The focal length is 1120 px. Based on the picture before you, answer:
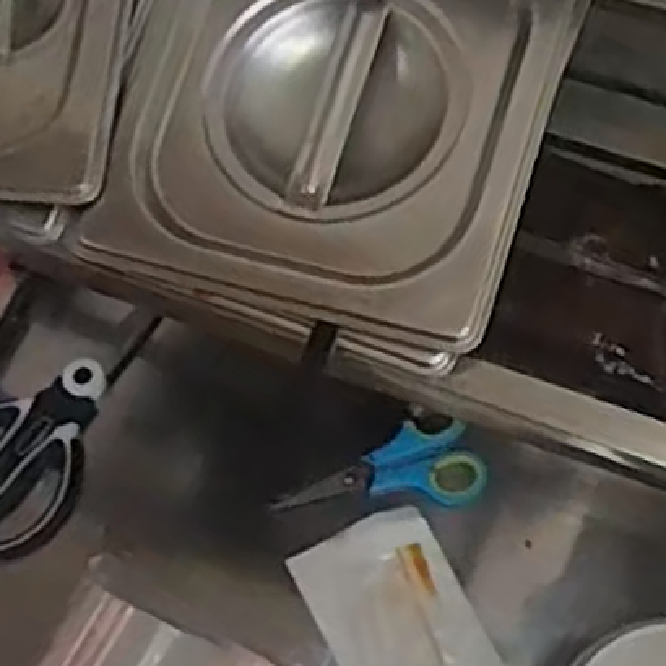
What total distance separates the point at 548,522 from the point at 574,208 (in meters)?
0.22

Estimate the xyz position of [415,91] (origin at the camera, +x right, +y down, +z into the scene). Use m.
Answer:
(0.032, -0.093, 0.442)

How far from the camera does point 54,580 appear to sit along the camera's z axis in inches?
23.30

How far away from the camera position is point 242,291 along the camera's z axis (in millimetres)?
433

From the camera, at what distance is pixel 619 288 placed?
0.66 metres

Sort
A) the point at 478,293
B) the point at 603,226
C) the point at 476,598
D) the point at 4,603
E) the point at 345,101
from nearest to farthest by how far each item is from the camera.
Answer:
the point at 478,293 → the point at 345,101 → the point at 4,603 → the point at 603,226 → the point at 476,598

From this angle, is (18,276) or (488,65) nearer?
(488,65)

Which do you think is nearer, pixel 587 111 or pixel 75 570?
pixel 75 570

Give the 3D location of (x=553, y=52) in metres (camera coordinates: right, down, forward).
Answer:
(0.082, -0.104, 0.428)

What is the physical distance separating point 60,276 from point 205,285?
0.31 meters

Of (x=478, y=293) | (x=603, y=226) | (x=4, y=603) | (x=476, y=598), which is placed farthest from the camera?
(x=476, y=598)

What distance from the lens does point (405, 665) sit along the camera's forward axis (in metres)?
0.58

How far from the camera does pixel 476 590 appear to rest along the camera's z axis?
0.74 meters

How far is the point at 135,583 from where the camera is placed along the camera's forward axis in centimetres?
60.2

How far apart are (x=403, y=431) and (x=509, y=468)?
0.439 feet

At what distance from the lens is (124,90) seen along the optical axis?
0.45 metres

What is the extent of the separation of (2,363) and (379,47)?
0.35m

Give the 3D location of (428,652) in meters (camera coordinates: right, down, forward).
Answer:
(0.050, 0.168, 0.584)

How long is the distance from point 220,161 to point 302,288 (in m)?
0.06

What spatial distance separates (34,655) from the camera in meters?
0.59

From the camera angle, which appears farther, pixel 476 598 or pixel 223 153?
pixel 476 598

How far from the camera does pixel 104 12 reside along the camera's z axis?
0.46 meters

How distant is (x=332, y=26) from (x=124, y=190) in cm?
10.6
